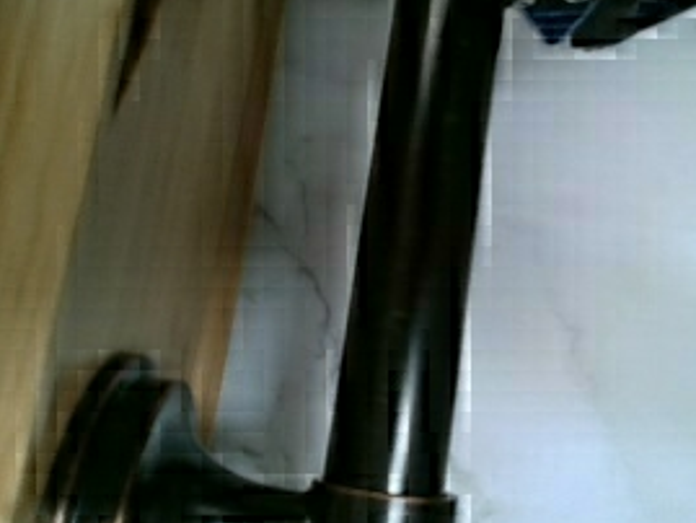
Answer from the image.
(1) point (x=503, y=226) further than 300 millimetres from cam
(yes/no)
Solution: No.
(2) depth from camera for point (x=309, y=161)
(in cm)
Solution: 23.3
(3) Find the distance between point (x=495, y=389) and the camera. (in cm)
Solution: 22.5
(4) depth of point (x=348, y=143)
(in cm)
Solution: 23.3
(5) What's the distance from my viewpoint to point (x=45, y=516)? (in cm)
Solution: 11.0
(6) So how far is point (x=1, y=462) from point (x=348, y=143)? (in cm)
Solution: 15.1
